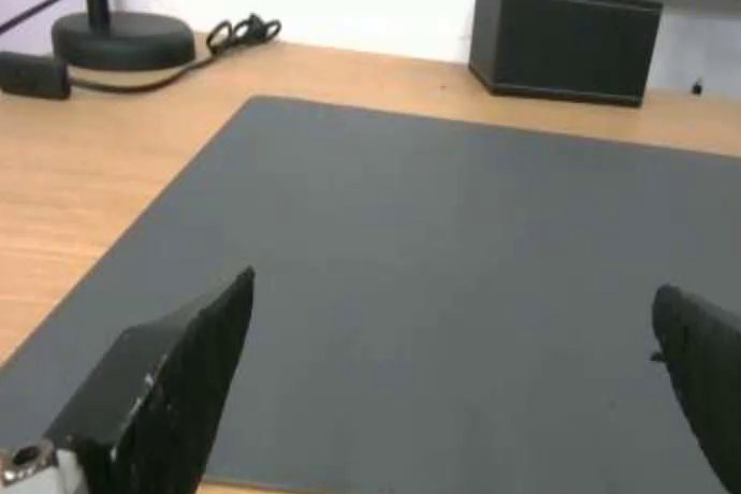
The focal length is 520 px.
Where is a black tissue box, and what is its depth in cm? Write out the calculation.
Position in the image: (547, 41)
Edges: (473, 29), (650, 60)
Size in pixels = √((650 − 473)² + (60 − 29)²) = 180 px
Physical size ≈ 22.0 cm
Distance = focal length × physical size ÷ size in pixels = 520 × 22.0 ÷ 180 = 63.6 cm
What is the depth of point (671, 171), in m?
0.48
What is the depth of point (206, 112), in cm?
47.6
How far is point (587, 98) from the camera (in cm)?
64.0
